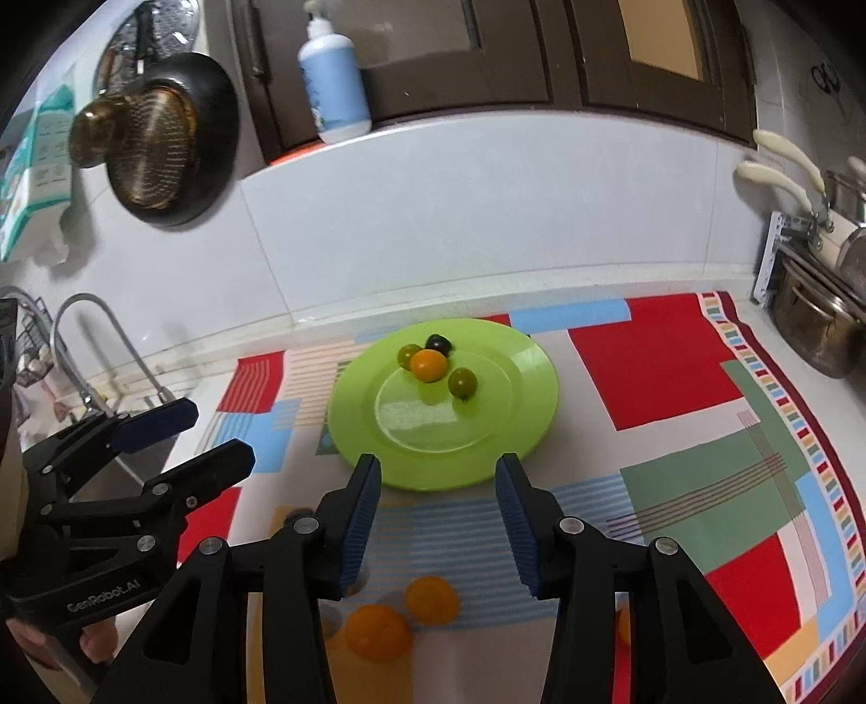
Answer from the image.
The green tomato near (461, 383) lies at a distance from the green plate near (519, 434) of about 7.2 centimetres.
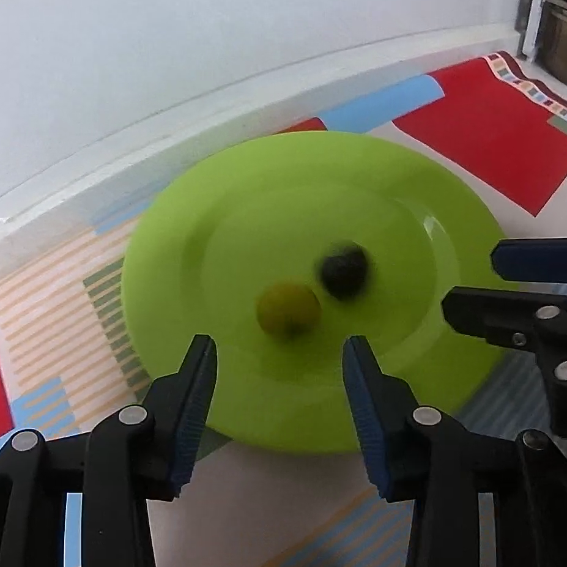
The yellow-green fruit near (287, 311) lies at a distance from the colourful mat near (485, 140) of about 25.5 centimetres.
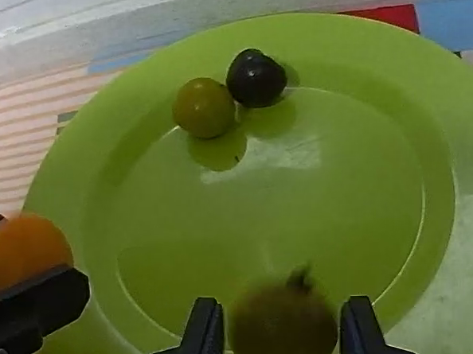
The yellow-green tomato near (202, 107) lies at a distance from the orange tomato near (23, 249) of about 10.7 centimetres.
